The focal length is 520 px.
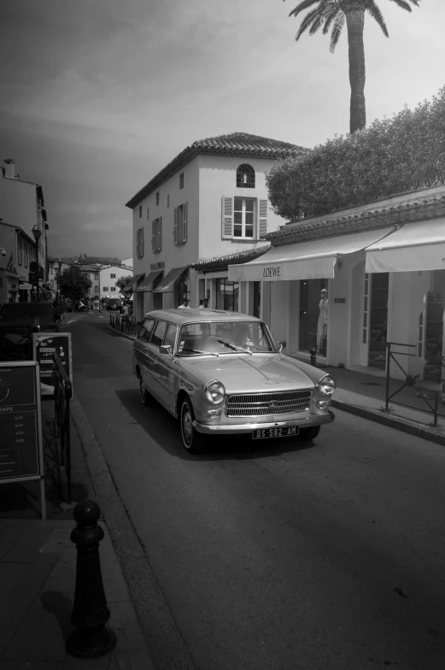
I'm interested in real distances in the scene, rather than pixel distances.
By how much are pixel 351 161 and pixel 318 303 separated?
574cm

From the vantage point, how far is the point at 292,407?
6.27 m

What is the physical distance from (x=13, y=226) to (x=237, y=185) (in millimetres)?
17404

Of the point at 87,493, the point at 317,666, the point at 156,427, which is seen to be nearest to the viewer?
the point at 317,666

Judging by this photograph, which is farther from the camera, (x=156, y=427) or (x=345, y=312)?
(x=345, y=312)

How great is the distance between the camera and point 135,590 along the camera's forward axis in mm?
3416

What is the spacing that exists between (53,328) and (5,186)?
37259 mm

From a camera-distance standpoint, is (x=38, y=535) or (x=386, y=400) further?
(x=386, y=400)

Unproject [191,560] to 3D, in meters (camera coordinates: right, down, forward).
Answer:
(-0.22, 1.64, 3.82)

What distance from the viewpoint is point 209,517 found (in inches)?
180

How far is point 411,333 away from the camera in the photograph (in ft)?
37.6

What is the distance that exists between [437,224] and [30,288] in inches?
1478

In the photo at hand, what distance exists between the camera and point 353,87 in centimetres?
2120

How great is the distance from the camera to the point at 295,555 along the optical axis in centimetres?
389

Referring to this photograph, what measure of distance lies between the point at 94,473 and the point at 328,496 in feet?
8.09

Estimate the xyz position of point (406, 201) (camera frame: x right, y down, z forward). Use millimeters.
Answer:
(4536, -3302, 12922)

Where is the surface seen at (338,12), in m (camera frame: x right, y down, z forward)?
(4.91, -13.63, 22.11)

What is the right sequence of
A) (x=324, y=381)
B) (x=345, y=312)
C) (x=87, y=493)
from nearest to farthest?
(x=87, y=493), (x=324, y=381), (x=345, y=312)

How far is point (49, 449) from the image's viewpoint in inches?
245

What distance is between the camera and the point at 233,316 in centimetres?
799

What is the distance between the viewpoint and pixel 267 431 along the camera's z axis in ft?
19.9

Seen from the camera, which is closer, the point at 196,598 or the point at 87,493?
the point at 196,598

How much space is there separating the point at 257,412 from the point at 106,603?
3.45 meters
